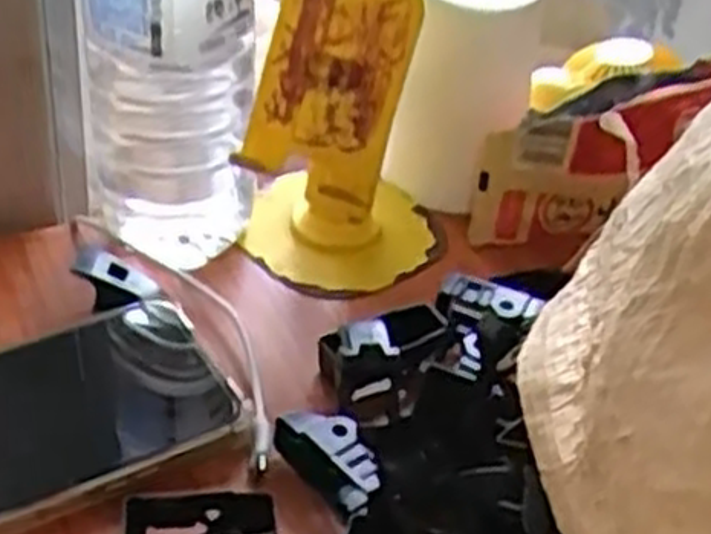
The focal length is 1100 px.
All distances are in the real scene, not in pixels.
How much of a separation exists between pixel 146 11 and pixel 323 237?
0.146m

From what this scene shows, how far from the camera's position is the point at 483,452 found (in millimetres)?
371

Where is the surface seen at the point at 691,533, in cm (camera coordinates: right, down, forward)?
(6.8, 5.4, 22.3)

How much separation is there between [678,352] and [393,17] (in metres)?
0.248

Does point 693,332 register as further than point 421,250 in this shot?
No

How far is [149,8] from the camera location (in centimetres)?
41.0

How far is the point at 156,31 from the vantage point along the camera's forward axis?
1.356 feet

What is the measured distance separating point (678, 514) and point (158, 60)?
0.922 ft

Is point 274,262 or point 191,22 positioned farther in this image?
point 274,262

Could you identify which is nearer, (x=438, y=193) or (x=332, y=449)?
(x=332, y=449)

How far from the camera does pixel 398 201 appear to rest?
21.16 inches

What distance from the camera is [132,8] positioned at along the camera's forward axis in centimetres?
41.6

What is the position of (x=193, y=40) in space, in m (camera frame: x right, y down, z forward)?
(-0.063, -0.088, 0.430)

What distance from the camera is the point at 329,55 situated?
452 mm

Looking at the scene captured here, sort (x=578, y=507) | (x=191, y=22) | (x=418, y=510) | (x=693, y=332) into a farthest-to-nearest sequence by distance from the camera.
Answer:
(x=191, y=22)
(x=418, y=510)
(x=578, y=507)
(x=693, y=332)

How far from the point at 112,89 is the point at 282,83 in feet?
0.241

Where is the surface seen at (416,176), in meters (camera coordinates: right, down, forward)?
(0.031, -0.046, 0.570)

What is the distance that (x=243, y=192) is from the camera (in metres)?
0.496

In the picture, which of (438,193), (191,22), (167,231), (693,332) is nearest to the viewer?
(693,332)

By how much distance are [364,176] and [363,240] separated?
0.063 meters

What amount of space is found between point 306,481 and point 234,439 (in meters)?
0.031

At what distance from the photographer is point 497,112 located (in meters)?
0.562

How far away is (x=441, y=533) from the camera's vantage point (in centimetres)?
36.9
